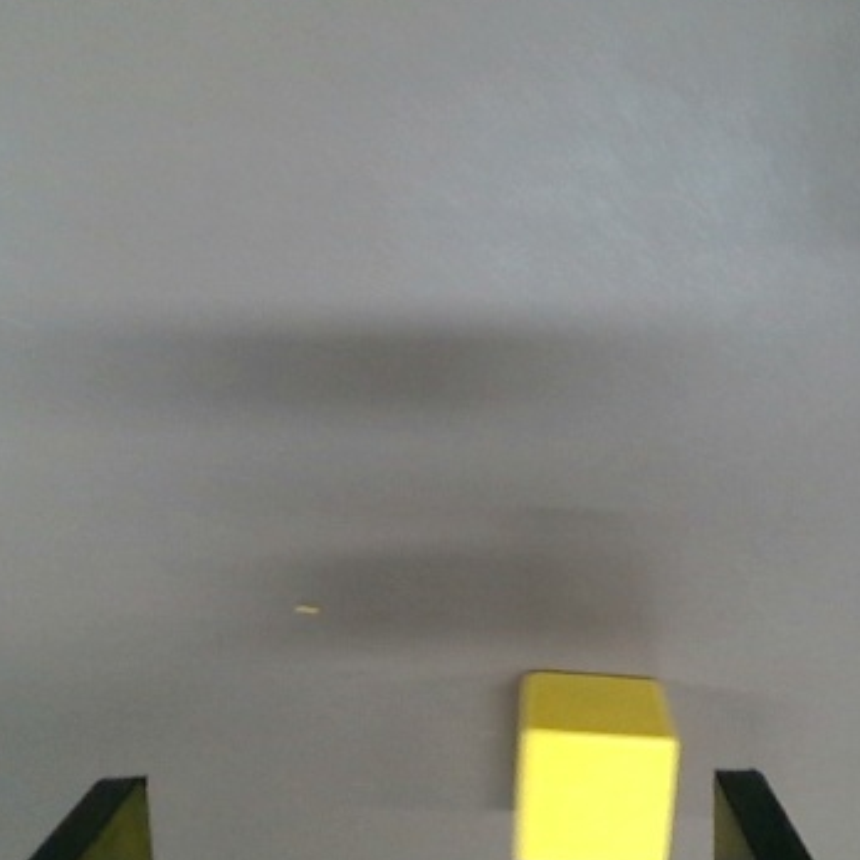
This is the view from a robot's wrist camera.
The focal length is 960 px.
To grab the yellow block at pixel 594,772, do I steer left or right? Reply in plain English.
Right, judging by the image.
would 100 millimetres of forward travel leave the gripper short of the yellow block at pixel 594,772
yep
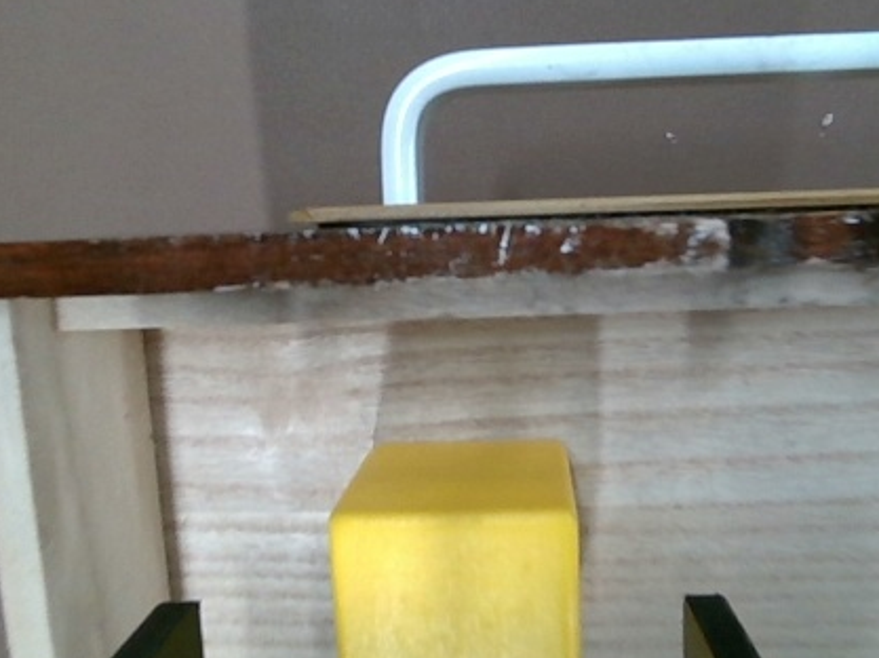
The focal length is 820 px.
To grab the handle at pixel 768,55, do I steer left or right? Reply in plain English.
Right, judging by the image.
